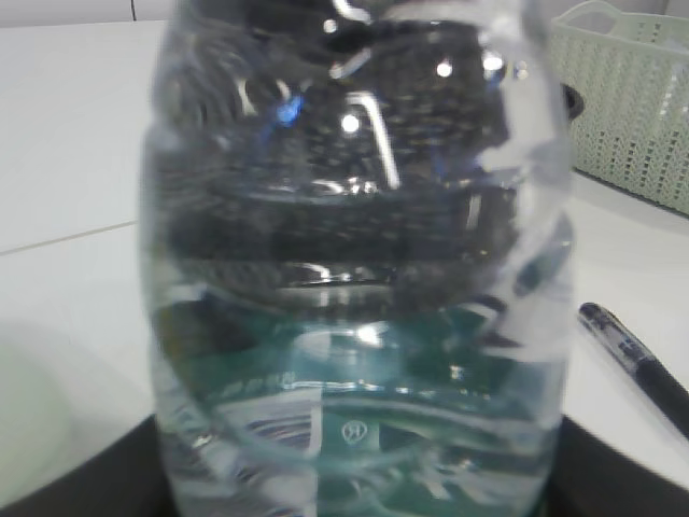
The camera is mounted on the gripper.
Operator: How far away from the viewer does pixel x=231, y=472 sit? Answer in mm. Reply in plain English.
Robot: Looking through the camera, pixel x=231, y=472 is about 100 mm away.
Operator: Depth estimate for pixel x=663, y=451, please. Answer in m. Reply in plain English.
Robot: The distance between the lens and pixel x=663, y=451 is 0.181 m.
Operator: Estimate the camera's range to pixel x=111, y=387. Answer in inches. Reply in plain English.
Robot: From where the picture was taken, pixel x=111, y=387 is about 7.6 in away.
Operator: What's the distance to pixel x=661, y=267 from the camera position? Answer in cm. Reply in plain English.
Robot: Pixel x=661, y=267 appears at a camera distance of 28.2 cm.
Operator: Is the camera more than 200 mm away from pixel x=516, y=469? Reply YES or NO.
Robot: NO.
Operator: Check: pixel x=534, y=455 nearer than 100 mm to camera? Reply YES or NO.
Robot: YES.
